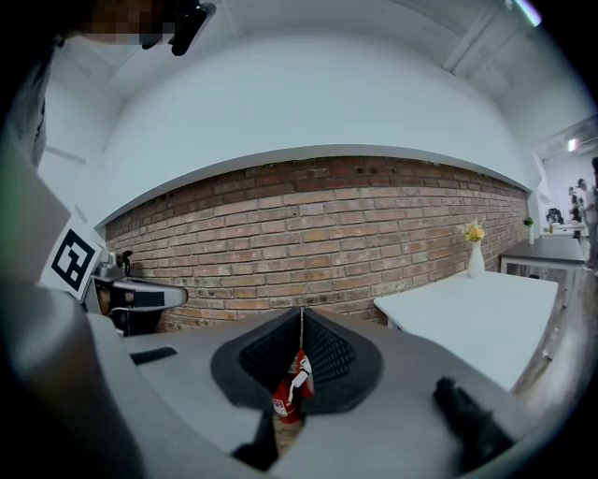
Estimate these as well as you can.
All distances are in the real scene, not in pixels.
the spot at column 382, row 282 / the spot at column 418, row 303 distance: 19 cm
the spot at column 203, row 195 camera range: 66 cm
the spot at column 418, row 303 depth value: 47 cm
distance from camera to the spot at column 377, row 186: 63 cm
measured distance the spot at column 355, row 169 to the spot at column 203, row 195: 81 cm
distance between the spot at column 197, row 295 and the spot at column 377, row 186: 111 cm
